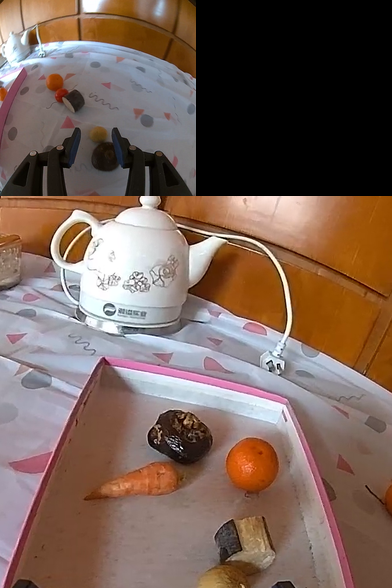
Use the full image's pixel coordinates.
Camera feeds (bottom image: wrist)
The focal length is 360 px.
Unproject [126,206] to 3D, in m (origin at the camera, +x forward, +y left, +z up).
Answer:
(0.570, 0.107, 0.339)

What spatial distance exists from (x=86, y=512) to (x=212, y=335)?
381 mm

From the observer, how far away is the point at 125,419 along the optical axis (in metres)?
0.30

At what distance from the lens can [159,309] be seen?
1.538 feet

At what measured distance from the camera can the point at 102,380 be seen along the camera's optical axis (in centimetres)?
32.9

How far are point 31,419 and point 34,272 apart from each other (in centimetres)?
46.4

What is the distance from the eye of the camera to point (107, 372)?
33.0cm

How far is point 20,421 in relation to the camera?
27.0 centimetres

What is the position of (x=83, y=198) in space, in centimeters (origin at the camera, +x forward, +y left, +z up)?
(57.7, 18.7, 37.6)

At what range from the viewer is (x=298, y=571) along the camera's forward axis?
209 mm

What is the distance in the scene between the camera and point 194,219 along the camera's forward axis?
54.0 cm

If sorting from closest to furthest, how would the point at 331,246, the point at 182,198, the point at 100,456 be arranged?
1. the point at 100,456
2. the point at 331,246
3. the point at 182,198

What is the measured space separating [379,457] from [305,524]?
202mm

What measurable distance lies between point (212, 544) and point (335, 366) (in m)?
0.41

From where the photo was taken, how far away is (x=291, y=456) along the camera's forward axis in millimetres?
309

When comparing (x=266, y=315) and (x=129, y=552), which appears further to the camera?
(x=266, y=315)

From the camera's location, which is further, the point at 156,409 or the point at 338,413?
the point at 338,413
